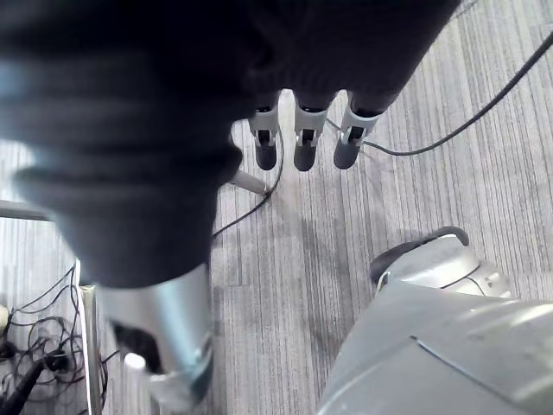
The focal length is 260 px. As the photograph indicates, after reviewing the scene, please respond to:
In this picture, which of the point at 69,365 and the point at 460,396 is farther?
the point at 69,365

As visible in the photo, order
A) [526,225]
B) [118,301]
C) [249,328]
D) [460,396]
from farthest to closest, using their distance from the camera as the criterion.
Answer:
[249,328] > [526,225] > [460,396] > [118,301]

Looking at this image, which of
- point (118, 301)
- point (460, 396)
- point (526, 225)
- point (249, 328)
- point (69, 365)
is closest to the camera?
point (118, 301)

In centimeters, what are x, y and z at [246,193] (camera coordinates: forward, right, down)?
(68.2, -6.0, -6.2)

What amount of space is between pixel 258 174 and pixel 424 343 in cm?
55.7

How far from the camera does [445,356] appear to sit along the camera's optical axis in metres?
0.15

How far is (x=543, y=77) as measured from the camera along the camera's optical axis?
0.48 m

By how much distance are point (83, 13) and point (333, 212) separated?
1.929ft

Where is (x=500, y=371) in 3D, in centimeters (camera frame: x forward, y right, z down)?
(13.2, 11.9, 8.0)

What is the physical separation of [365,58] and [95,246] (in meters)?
0.08

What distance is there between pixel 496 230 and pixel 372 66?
588 millimetres

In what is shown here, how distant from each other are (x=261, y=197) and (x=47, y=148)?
24.31 inches

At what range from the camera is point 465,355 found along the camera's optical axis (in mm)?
148

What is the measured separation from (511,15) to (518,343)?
0.69 m

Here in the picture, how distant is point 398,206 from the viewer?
553 mm

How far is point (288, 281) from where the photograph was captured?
2.038 feet

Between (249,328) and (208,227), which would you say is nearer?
(208,227)

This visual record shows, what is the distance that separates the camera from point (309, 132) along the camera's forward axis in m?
0.15

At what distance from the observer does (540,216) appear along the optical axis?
470 millimetres

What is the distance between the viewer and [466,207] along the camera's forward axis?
0.51 metres

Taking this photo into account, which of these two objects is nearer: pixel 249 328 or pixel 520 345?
pixel 520 345

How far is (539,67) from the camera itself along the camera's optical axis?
0.49 metres

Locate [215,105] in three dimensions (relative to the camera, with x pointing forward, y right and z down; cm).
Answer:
(5.1, -1.1, -2.2)
